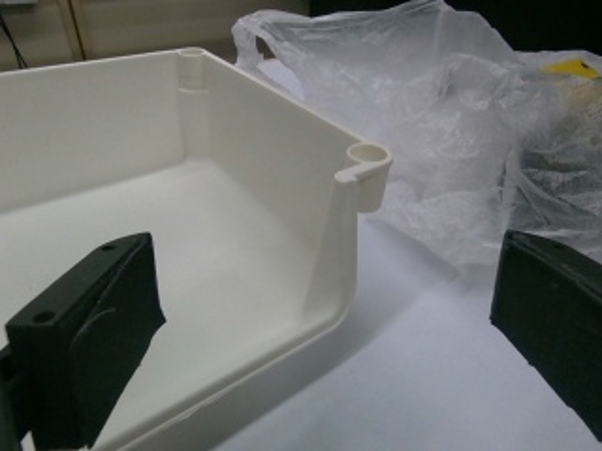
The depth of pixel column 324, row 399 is 17 cm.
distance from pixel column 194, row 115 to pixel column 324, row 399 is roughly 21 cm
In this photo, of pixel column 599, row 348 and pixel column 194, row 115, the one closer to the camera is pixel column 599, row 348.
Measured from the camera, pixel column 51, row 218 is 25 cm away.
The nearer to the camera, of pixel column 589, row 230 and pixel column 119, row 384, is pixel column 119, row 384.
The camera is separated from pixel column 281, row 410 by 17 cm.
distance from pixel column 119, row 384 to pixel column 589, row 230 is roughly 21 cm
